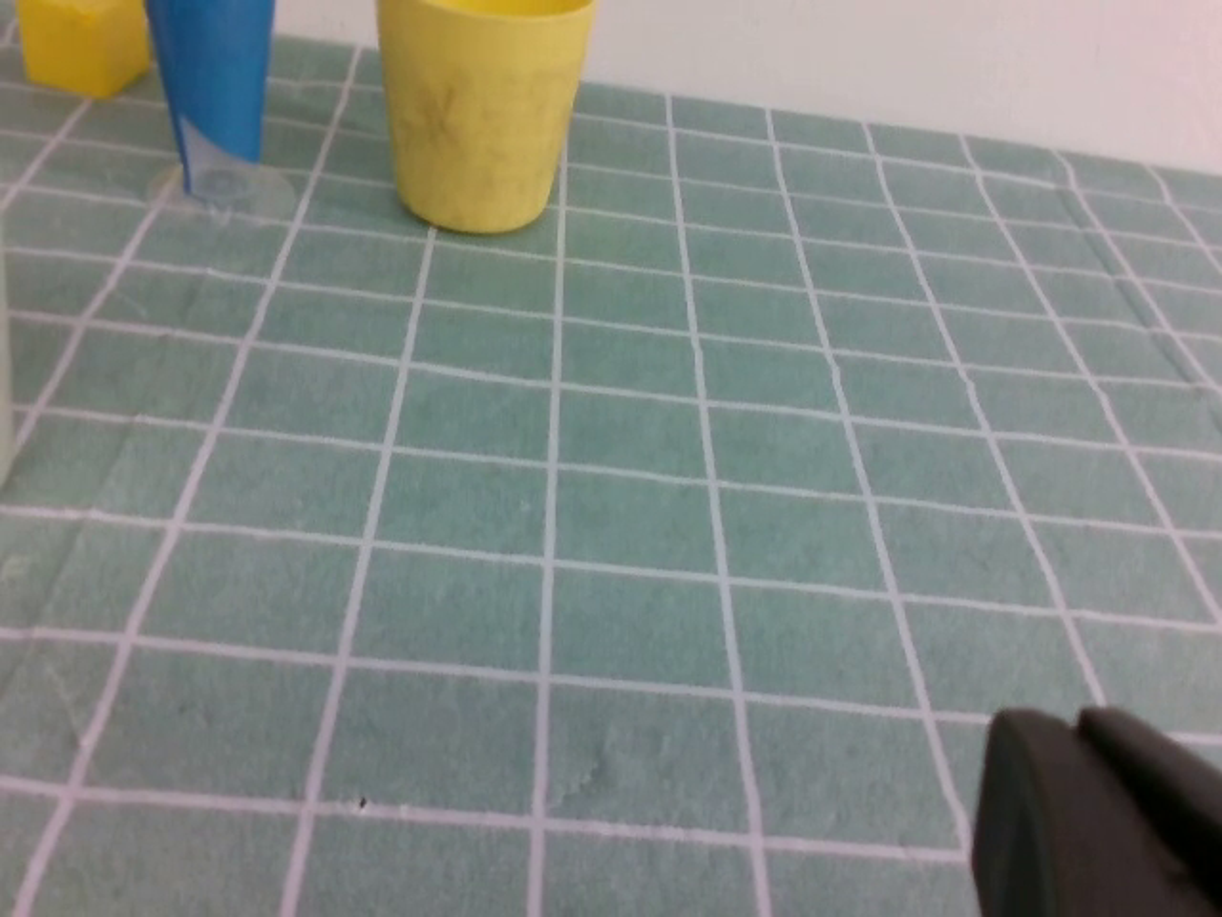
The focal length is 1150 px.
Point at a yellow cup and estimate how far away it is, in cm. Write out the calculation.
Pixel: (482, 75)
Edge pixels: (390, 116), (569, 116)
Size in pixels = 569 - 390 = 179 px
True size ≈ 6.5 cm
Depth = focal length · true size / size in pixels = 1150 · 6.5 / 179 = 41.8 cm
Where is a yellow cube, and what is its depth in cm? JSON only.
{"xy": [86, 46], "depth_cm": 46.6}
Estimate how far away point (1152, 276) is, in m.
0.513
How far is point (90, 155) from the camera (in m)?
0.440
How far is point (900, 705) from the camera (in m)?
0.301
